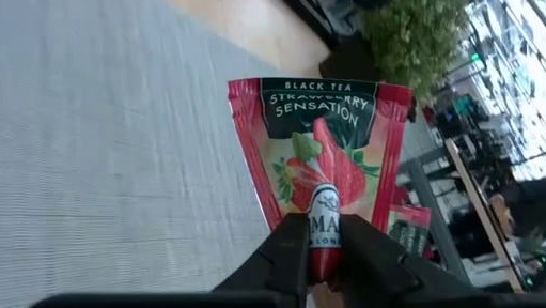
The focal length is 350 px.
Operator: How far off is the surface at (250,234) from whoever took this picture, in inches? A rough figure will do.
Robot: Around 10 in.
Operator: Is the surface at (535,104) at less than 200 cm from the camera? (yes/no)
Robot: no
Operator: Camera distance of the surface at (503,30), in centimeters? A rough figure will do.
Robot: Its depth is about 380 cm.
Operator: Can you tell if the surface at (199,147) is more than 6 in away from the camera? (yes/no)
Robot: yes
